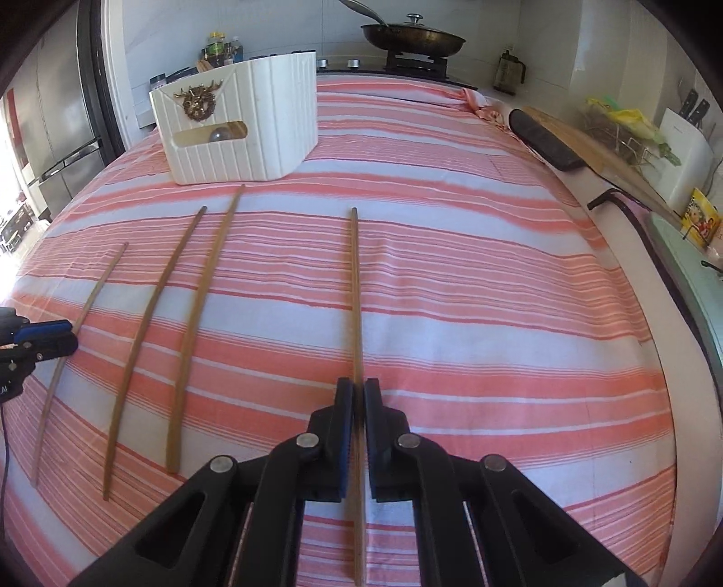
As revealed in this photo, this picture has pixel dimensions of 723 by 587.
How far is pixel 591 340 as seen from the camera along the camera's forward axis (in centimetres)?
14.1

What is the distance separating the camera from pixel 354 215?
0.204 m

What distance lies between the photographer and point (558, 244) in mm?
196

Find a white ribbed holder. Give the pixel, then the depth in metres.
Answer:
[244,135], 0.199 metres

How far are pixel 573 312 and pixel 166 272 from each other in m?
0.295

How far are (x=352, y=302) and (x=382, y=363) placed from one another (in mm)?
41

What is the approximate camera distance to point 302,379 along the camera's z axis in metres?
0.130

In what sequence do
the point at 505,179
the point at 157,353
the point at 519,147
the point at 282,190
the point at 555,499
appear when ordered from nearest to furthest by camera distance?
1. the point at 555,499
2. the point at 157,353
3. the point at 282,190
4. the point at 505,179
5. the point at 519,147

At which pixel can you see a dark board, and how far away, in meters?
(542, 140), 0.295 meters

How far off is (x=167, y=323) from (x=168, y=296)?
23 mm

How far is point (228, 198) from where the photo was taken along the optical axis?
0.725ft

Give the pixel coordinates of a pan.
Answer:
(414, 38)

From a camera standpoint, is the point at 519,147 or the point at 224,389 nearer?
the point at 224,389

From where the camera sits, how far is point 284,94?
0.179 m

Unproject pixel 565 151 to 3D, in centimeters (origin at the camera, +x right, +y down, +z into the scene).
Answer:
(28.0, -21.5, 24.4)

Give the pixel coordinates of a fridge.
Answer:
(45, 113)

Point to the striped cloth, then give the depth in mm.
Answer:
(497, 294), 163 mm

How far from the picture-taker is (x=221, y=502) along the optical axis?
0.050 m

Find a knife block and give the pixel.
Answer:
(687, 153)

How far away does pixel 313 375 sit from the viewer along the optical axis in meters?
0.131

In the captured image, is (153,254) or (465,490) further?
(153,254)

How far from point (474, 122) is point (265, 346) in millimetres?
550

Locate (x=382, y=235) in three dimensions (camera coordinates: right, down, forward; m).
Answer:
(0.019, -0.055, 0.192)
